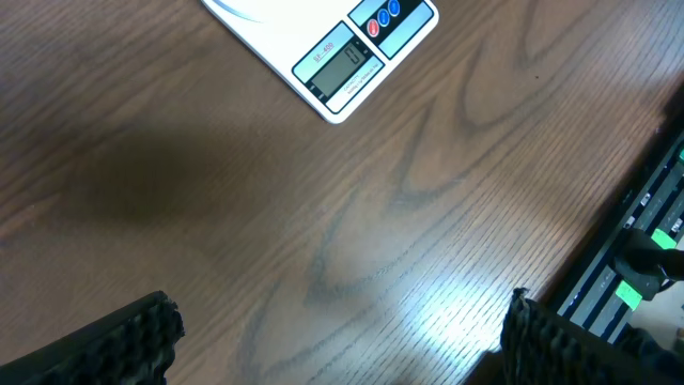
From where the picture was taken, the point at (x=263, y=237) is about 29.9 centimetres away.
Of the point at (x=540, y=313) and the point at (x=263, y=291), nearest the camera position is the point at (x=540, y=313).
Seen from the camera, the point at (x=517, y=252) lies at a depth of 32.4 centimetres.
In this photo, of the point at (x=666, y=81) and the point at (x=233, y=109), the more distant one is the point at (x=666, y=81).
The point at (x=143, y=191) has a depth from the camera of 29.2 centimetres.
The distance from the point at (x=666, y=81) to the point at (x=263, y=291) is 46.2 centimetres.
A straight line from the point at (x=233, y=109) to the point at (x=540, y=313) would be 28.7 centimetres long.
